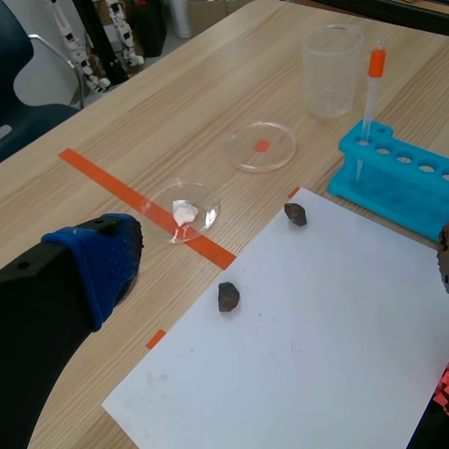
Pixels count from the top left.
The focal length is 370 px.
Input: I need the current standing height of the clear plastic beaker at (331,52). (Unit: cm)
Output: ~9.4 cm
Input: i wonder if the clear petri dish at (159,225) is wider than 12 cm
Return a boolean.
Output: false
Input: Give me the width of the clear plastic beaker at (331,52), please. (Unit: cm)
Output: ~6.6 cm
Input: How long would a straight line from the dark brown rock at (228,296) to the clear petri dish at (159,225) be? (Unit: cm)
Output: ~13.5 cm
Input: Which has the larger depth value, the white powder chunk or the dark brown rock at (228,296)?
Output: the white powder chunk
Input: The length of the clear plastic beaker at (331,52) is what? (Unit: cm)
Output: ~11.4 cm
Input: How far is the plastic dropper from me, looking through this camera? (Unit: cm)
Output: ~30.3 cm
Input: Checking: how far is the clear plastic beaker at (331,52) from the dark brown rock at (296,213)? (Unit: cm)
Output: ~20.0 cm
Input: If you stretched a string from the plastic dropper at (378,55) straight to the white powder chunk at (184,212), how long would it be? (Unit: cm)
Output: ~24.3 cm
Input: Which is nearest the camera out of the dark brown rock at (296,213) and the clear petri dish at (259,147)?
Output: the dark brown rock
